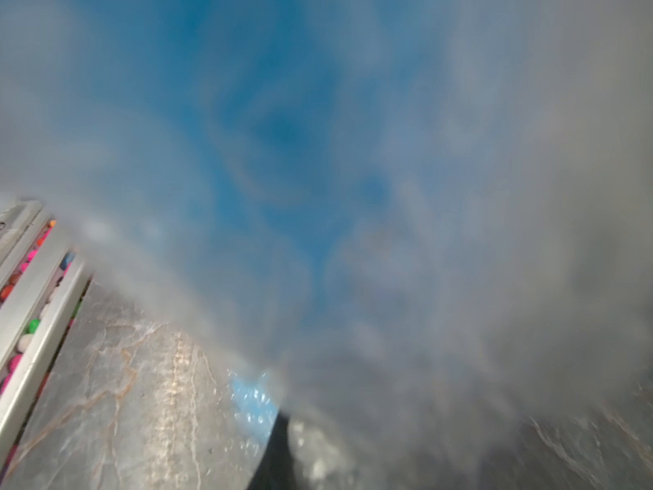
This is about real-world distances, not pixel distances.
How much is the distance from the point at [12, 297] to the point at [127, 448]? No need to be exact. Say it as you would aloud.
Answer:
Thirteen centimetres.
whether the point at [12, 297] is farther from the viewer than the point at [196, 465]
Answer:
Yes.
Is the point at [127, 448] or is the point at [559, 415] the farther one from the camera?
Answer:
The point at [559, 415].
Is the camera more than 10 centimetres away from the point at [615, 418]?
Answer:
Yes.
